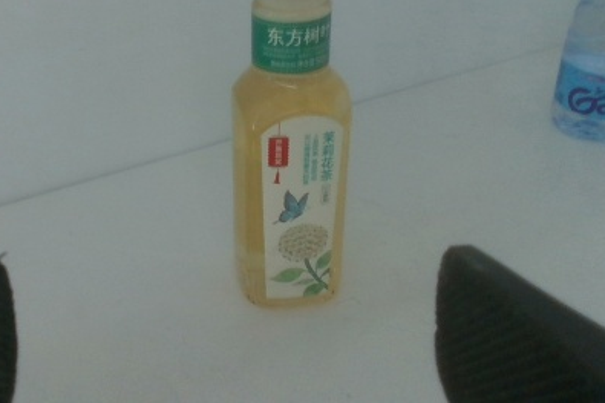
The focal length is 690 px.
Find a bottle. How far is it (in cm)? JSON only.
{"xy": [290, 95], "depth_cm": 34.0}
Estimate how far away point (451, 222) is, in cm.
47.4
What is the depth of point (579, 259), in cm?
43.4
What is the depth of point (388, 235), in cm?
46.5
